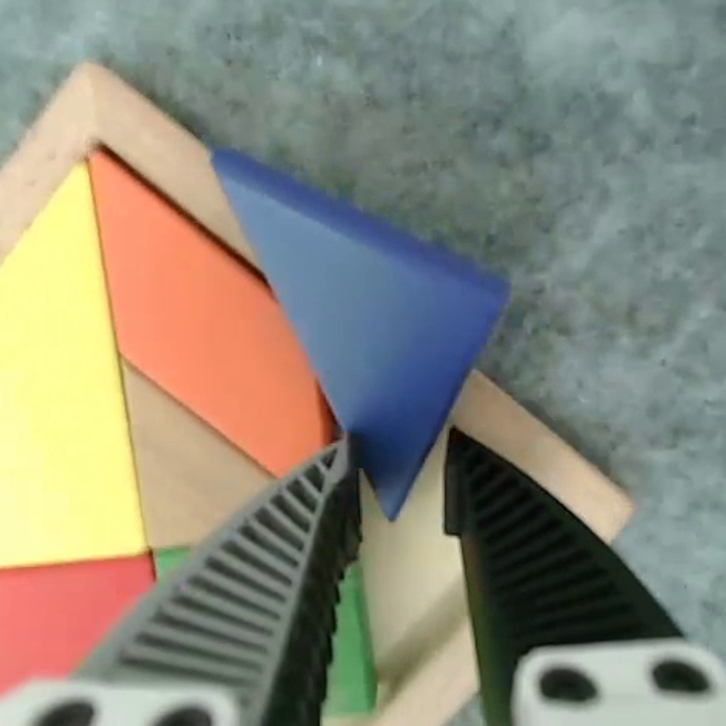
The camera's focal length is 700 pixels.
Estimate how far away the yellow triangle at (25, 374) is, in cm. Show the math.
True size: about 5.8 cm
Endpoints: (13, 250), (45, 565)
Size in pixels = sqrt((45 - 13)^2 + (565 - 250)^2) = 317 px
Depth = focal length * true size / size in pixels = 700 * 5.8 / 317 = 12.8 cm
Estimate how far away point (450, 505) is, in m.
0.116
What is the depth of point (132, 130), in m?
0.117
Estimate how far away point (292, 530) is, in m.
0.099
